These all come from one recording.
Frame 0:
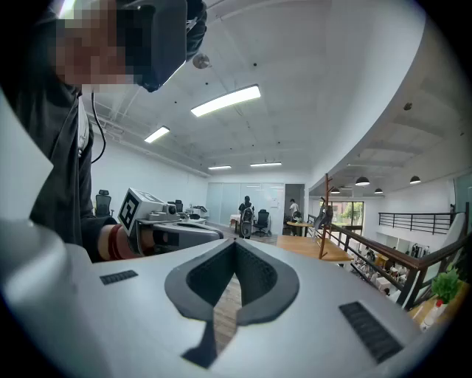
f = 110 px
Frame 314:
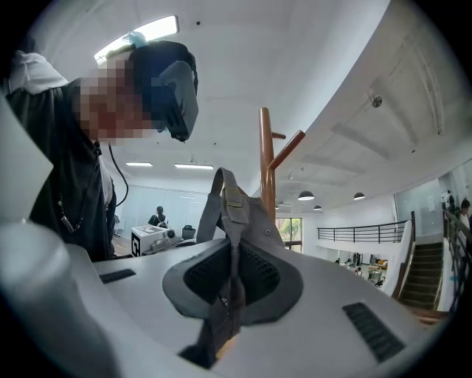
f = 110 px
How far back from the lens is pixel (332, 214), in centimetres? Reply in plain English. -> The depth is 548 cm.
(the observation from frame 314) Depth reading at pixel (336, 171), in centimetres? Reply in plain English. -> The depth is 386 cm.
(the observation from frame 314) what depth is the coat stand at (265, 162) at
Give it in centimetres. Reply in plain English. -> That's 24 cm.
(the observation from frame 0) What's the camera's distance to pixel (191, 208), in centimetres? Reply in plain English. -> The depth is 536 cm.
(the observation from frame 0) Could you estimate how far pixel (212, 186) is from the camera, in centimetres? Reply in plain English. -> I'd say 630 cm.
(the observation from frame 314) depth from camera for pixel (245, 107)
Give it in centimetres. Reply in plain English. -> Close to 218 cm.
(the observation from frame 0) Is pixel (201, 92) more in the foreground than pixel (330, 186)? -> yes
